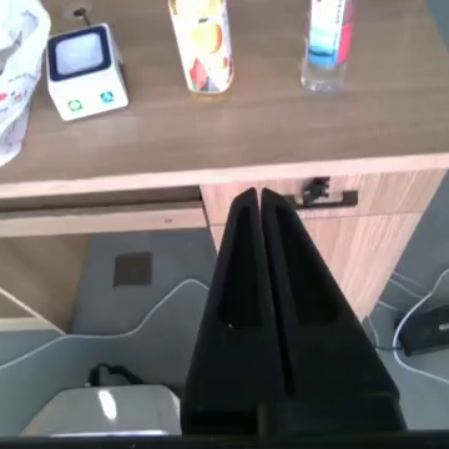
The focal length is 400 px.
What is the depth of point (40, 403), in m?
1.069
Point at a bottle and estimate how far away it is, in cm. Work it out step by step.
Location: (331, 25)
Opposite edges: (306, 41), (349, 48)
Size in pixels = sqrt((349 - 306)**2 + (48 - 41)**2) = 44 px
Real size ~ 5.3 cm
Distance from the camera = focal length * real size / size in pixels = 400 * 5.3 / 44 = 48.2 cm
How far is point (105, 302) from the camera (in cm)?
120.4
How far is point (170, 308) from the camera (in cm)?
117.1
